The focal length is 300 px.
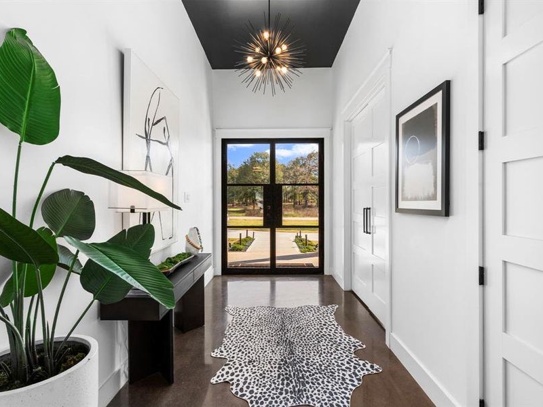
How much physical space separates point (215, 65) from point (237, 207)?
230 cm

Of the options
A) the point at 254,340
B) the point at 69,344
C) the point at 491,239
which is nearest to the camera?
the point at 69,344

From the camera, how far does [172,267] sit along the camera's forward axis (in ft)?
7.49

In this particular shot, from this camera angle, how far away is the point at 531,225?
47.0 inches

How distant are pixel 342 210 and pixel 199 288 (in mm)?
2236

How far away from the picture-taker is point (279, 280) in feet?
15.2

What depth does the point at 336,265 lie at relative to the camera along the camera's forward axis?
464 centimetres

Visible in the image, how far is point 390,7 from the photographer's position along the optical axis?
246cm

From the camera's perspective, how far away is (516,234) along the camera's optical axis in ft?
4.17

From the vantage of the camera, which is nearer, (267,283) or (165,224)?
(165,224)

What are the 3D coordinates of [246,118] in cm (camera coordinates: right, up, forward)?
(-40, 139, 494)

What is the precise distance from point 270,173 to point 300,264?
5.27 feet

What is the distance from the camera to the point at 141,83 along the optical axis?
221 cm

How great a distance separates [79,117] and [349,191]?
3264 millimetres

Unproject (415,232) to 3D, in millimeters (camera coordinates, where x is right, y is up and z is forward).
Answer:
(990, -199, 2097)

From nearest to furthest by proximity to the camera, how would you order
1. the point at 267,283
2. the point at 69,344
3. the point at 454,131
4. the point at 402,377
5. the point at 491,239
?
the point at 69,344, the point at 491,239, the point at 454,131, the point at 402,377, the point at 267,283

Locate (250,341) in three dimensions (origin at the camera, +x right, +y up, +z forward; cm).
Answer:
(-18, -116, 254)

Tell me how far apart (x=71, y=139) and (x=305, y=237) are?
13.0 feet

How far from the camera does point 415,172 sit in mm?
2077

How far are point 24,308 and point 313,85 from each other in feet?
15.4

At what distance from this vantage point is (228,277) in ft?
16.0

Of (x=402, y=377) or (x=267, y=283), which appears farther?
(x=267, y=283)

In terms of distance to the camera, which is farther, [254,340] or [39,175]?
[254,340]
